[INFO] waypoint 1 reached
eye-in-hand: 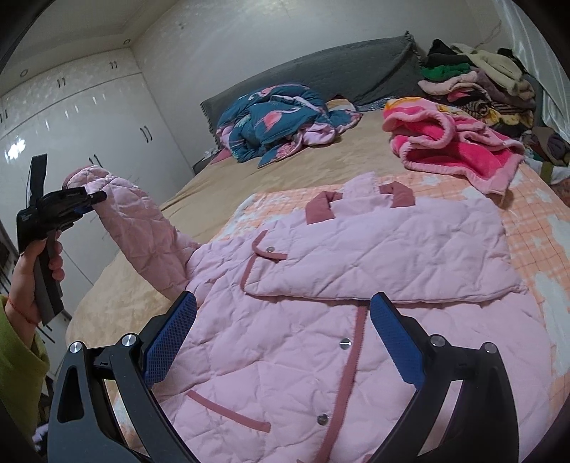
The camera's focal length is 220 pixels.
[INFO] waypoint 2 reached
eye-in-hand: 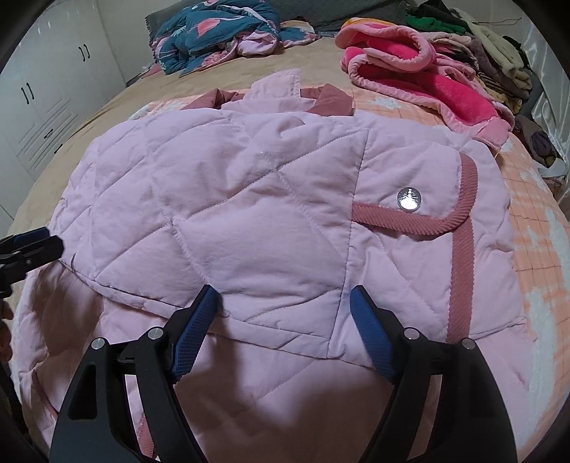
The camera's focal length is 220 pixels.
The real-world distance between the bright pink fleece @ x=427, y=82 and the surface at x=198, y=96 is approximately 20 inches.
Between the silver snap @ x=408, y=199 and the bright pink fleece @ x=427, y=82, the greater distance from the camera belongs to the bright pink fleece.
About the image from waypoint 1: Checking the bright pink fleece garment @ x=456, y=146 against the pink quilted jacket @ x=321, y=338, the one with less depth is the pink quilted jacket.
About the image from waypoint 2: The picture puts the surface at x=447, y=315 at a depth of 3 inches.
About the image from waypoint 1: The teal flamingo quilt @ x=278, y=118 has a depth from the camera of 41 inches.
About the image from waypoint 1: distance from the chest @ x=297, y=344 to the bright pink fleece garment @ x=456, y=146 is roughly 25 inches
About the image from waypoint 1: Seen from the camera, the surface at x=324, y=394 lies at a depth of 7 inches.
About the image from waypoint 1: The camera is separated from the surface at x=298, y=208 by 23 inches.
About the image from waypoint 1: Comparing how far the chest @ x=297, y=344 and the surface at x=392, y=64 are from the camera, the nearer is the chest @ x=297, y=344.
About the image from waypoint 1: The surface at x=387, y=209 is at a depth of 13 inches.
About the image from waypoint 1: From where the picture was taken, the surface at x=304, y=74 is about 60 inches away.
